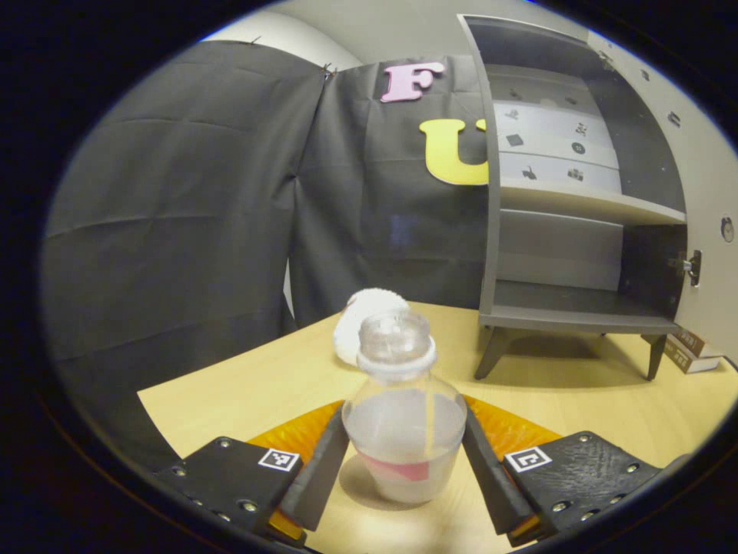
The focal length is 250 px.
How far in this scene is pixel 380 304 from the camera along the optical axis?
47.5 cm

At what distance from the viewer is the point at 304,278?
3.590 ft

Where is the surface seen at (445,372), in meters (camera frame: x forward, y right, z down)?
(0.426, 0.143, 0.210)

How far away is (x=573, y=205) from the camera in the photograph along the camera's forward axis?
313 millimetres

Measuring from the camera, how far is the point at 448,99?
71.0 cm

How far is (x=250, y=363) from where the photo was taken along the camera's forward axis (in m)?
0.437

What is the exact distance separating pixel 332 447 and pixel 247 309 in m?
0.897

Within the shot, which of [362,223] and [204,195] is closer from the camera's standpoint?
[204,195]

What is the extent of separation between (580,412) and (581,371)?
0.491 ft

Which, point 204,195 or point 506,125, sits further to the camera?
point 204,195

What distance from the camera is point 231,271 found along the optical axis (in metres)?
0.810

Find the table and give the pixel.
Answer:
(605, 415)

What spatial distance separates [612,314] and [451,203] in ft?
2.096

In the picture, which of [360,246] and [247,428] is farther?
[360,246]

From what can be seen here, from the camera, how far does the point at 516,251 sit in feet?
1.738

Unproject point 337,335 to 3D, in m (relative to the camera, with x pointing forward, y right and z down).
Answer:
(0.441, -0.060, 0.121)

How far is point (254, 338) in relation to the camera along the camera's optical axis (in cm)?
89.4

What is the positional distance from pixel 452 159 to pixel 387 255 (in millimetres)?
472
